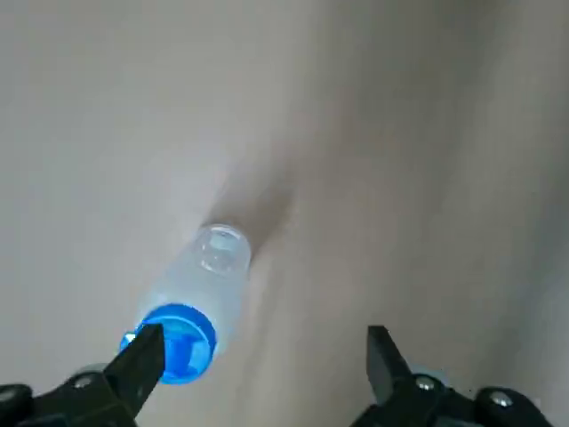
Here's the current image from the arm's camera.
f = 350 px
### How far into the scene is the spot at x=443, y=75, counting from the camera? Answer in a sentence.
The depth is 45.9cm.

### From the camera, how far is the spot at x=316, y=189? Answer in a sentence.
It's about 48.1cm away.

### Depth to the blue cap located at x=178, y=342, please. Answer in a sentence.
It's about 25.1cm away.

### I want to know how far the spot at x=36, y=399 is from the camera. Answer in a sentence.
The camera is 9.8cm from the spot at x=36, y=399.

### please estimate depth for the spot at x=421, y=14
Tell me briefly.
About 44.3cm from the camera.

### how far away is the spot at x=310, y=119 from the camera in this shot
Tell me briefly.
46.2cm.

### In the actual world, the blue cap located at x=178, y=342 is how far from the spot at x=310, y=119? Answer in a sentence.
It's about 32.7cm.

